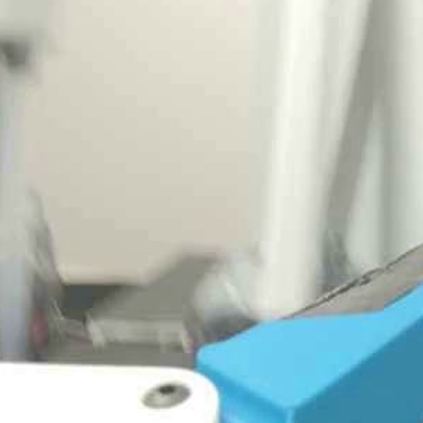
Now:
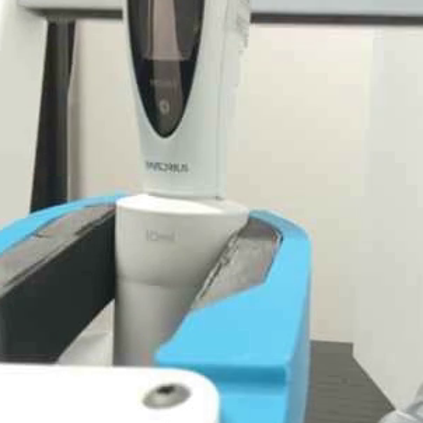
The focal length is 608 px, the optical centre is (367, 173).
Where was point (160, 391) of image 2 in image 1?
on the gripper
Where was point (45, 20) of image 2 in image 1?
out of view
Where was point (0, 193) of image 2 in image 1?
out of view
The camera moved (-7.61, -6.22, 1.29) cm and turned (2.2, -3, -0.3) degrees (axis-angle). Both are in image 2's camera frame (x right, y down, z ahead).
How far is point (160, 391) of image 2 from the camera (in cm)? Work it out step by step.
In image 1: it moves with the camera, so can't triangulate
Depth by eye ≈ 6.9 cm
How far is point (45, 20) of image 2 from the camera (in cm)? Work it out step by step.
In image 1: out of view, so can't triangulate
Depth by eye ≈ 35.2 cm
